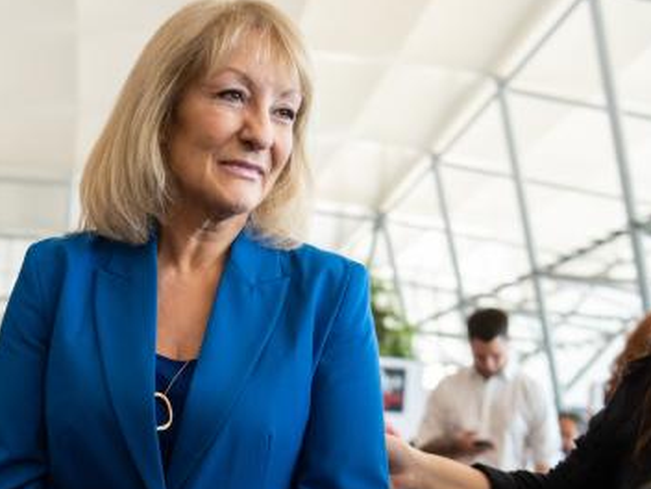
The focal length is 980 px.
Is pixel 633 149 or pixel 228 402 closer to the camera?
pixel 228 402

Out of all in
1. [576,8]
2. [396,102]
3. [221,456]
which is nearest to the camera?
[221,456]

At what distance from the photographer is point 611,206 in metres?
14.4

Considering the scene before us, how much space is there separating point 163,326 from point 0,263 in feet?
57.1

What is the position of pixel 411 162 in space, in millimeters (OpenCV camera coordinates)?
(1421, -1368, 17058)

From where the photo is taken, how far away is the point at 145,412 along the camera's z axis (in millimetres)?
1293

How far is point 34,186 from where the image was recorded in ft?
58.0

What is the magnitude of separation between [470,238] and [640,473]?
55.0 feet

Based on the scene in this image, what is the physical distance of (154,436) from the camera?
1282mm

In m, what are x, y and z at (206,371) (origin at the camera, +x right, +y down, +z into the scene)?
(-0.17, 0.18, 1.33)

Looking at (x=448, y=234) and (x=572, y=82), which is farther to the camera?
(x=448, y=234)

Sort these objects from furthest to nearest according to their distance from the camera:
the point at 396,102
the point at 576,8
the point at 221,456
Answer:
the point at 396,102
the point at 576,8
the point at 221,456

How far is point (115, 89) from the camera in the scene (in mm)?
14141

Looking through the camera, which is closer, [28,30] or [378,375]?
[378,375]

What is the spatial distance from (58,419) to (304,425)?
13.7 inches

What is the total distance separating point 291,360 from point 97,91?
44.7ft

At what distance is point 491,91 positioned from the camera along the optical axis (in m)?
13.8

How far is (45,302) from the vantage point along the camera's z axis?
4.67ft

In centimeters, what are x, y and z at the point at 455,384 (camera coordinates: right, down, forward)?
(75, 82, 576)

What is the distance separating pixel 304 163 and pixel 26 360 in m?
0.58

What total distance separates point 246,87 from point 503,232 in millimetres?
16196

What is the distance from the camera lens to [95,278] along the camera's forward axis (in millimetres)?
1460

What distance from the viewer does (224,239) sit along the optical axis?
157 cm
